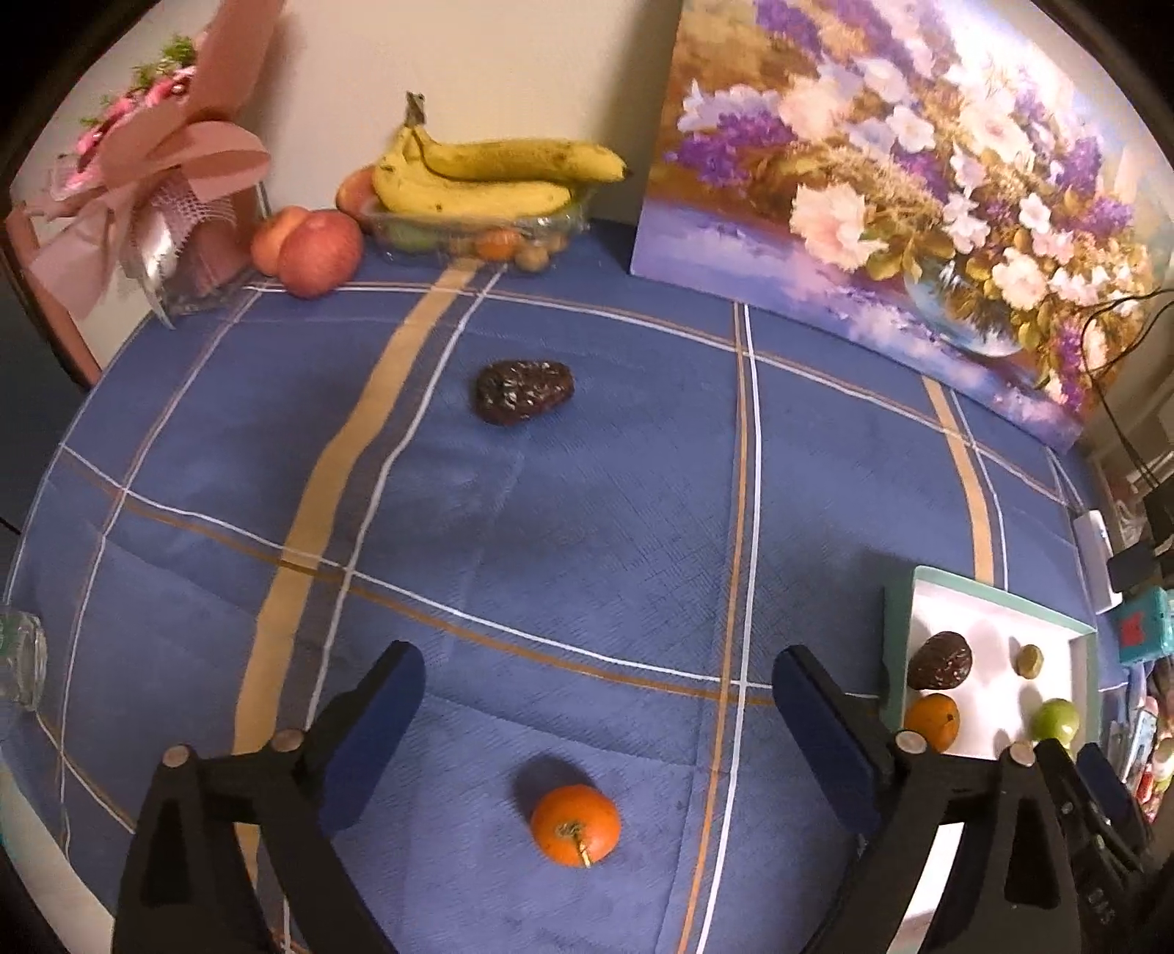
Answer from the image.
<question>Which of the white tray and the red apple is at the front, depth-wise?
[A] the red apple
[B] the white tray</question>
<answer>[B]</answer>
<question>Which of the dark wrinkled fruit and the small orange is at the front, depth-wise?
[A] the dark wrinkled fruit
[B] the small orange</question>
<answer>[B]</answer>
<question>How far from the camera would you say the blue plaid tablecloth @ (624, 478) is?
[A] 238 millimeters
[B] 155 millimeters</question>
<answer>[A]</answer>
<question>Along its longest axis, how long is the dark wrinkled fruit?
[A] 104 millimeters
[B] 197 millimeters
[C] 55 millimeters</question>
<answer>[C]</answer>
